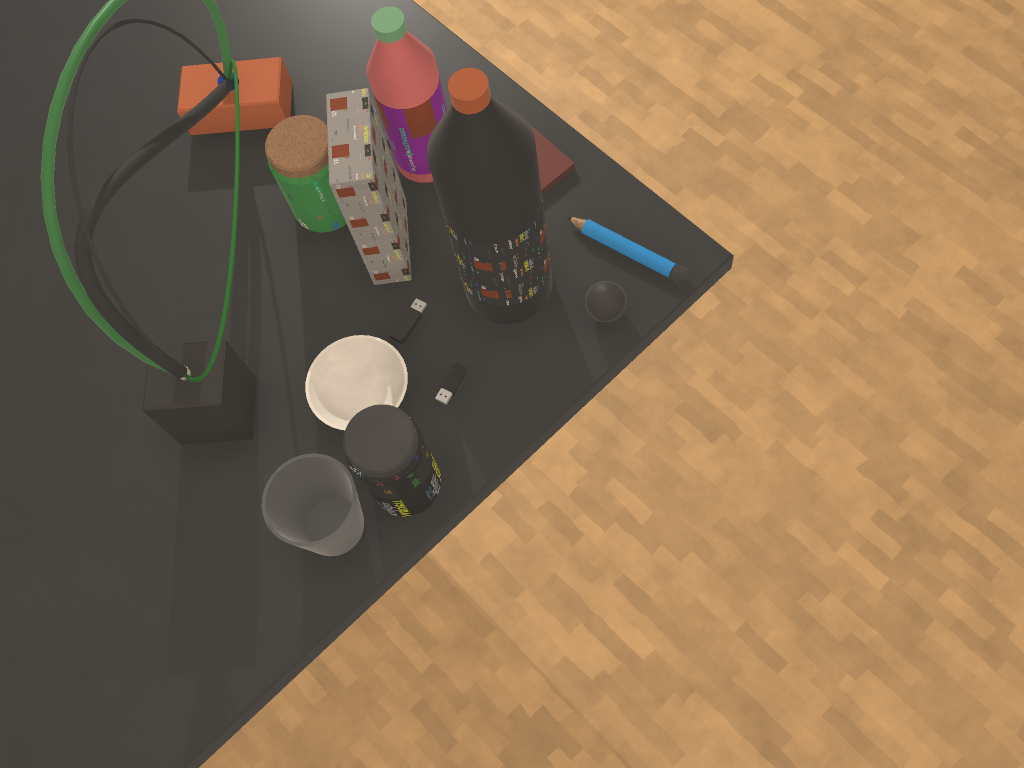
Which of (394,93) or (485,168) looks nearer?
(485,168)

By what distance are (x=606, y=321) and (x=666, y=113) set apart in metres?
1.01

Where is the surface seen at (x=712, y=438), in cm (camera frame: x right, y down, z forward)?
(31.6, 8.6, 167.3)

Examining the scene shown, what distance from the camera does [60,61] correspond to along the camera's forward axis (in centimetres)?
123.5

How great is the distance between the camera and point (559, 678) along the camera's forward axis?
61.10 inches

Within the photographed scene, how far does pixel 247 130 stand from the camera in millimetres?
1171

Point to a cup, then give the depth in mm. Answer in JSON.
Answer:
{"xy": [314, 505], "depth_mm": 987}

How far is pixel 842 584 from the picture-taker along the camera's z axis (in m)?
1.57

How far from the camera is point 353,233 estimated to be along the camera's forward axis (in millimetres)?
986

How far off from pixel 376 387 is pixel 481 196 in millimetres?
267

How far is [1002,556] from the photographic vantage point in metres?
1.56

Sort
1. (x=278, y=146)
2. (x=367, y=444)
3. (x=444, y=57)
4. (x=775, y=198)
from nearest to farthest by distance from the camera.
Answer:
(x=367, y=444)
(x=278, y=146)
(x=444, y=57)
(x=775, y=198)

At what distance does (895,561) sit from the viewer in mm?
1572

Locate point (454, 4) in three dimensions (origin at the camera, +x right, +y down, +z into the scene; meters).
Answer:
(-0.112, -0.739, 2.066)

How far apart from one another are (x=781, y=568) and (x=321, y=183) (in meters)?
0.94

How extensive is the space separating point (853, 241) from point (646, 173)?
37.3 centimetres

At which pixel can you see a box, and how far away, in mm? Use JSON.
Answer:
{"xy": [367, 185], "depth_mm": 918}

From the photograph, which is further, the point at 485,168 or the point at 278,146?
the point at 278,146

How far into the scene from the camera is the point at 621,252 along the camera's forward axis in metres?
1.06
